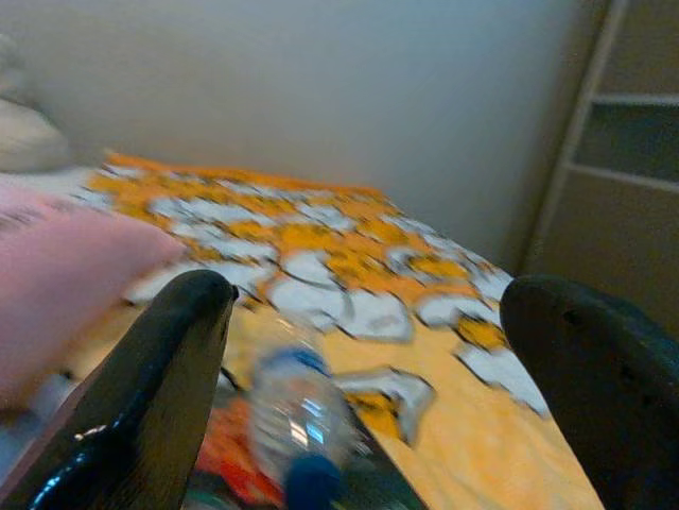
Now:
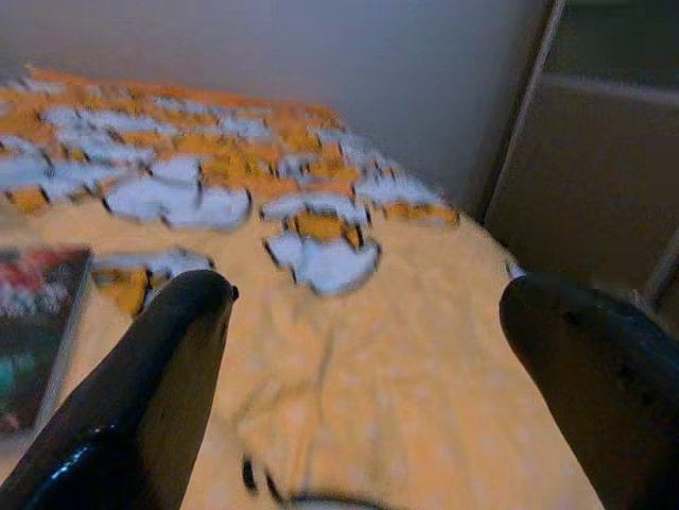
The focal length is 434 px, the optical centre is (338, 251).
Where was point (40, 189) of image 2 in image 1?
hidden
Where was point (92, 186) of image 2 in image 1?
[251, 290]
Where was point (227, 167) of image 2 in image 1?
[348, 263]
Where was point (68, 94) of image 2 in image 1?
[152, 180]
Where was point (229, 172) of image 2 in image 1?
[355, 270]
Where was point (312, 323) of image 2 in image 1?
[566, 452]
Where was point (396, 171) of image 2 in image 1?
[490, 266]
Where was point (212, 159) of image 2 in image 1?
[328, 255]
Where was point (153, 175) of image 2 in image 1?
[291, 276]
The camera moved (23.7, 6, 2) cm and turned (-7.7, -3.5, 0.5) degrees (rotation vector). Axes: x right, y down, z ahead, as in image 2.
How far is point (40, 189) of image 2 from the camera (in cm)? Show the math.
Match in image 1: hidden, so can't triangulate
Depth by eye ≈ 52.3 cm
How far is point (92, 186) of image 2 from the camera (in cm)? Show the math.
Match in image 1: (251, 290)
Lens distortion: small
With the camera's turn undone = (251, 290) rotated by (7.7, 3.5, -0.5) degrees = (279, 232)
Parallax in x = 279 − 92 = 187 px
Pixels from centre = 279 − 338 = -59 px
Depth = (focal length × move right − pixels from centre × move ahead) / parallax = (434 × 23.7 − (-59) × 2) / 187 = (10285.8 − (-118)) / 187 = 10403.8 / 187 = 55.6 cm
